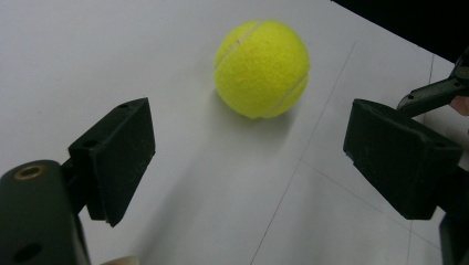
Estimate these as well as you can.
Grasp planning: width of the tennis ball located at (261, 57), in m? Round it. It's about 0.06 meters across.
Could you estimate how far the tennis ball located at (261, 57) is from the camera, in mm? 140 millimeters.
